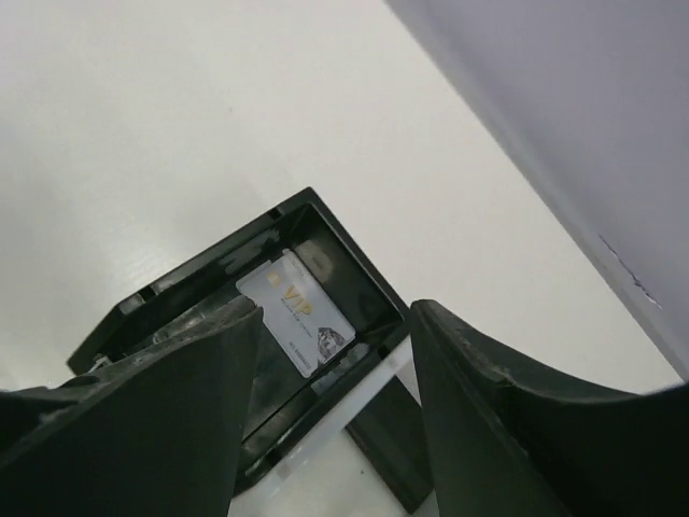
Please compute the straight-line distance between the spot at pixel (299, 33) and the spot at pixel (648, 103). Give it in millimetres. Leave out the unit.
=> 340
Tell me if the spot at pixel (580, 192) is nearer to the camera than 320 millimetres. Reply YES or NO.
=> NO.
Tell me how much more distant the spot at pixel (466, 78) is than the spot at pixel (18, 54). Give it in millimetres. Leave out the unit.
=> 164
What's the distance from my viewpoint to the spot at pixel (648, 103)? Give it in millimetres. Leave out the unit.
=> 380
I need to know: is the spot at pixel (179, 156) nearer the camera than the spot at pixel (299, 33) is? Reply YES or NO.
=> YES.
Distance of the spot at pixel (354, 105) from the lens? Give it in millimetres. Leave out the unit.
=> 425
